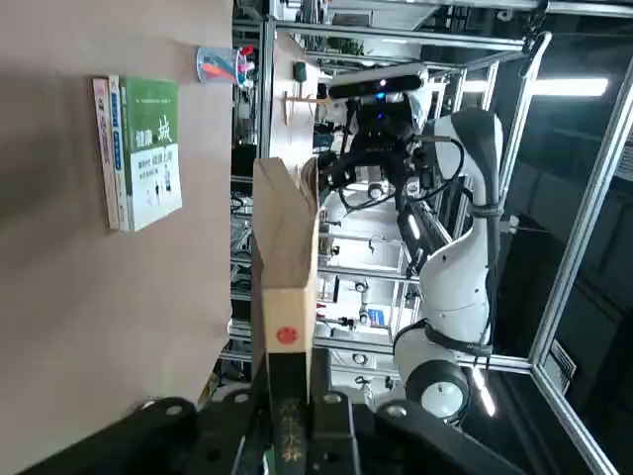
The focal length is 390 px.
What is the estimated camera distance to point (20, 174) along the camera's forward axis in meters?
0.439

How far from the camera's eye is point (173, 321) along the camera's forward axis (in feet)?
3.032

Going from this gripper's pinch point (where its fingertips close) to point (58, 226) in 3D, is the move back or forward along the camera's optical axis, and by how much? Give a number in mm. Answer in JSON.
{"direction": "forward", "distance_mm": 353}

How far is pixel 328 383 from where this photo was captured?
12.4 centimetres

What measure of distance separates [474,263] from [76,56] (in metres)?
0.612

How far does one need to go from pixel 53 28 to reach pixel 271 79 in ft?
4.740

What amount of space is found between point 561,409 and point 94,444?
1439 millimetres

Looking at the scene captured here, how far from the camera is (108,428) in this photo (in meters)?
0.094

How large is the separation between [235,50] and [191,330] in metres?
0.729

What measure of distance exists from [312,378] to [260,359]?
1.8cm

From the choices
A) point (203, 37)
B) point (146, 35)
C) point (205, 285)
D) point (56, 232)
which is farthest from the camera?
point (205, 285)

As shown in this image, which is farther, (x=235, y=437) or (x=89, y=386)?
(x=89, y=386)

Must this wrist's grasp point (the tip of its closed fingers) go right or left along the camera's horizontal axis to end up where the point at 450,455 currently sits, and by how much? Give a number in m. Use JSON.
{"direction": "right", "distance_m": 0.038}

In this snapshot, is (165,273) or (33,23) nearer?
(33,23)

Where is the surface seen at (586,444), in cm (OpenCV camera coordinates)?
(73.8, 55.7, 105.0)

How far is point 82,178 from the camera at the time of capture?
0.545m

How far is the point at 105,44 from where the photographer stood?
0.563m

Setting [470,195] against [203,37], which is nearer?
[470,195]

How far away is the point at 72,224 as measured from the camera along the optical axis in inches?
21.02

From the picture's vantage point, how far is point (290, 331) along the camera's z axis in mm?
101

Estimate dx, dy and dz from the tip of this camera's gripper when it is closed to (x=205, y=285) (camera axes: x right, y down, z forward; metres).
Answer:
(-0.325, 0.075, 0.976)

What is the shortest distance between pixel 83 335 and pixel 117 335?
0.321 feet

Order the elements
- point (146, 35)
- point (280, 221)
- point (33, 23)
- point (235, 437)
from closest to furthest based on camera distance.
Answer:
point (235, 437), point (280, 221), point (33, 23), point (146, 35)

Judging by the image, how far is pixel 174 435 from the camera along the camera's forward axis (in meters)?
0.097

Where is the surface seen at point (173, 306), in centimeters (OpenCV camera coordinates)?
(-34.6, 15.1, 91.5)

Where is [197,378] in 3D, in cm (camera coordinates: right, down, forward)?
(-36.1, 40.4, 114.0)

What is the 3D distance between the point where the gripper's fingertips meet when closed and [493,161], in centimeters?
46.4
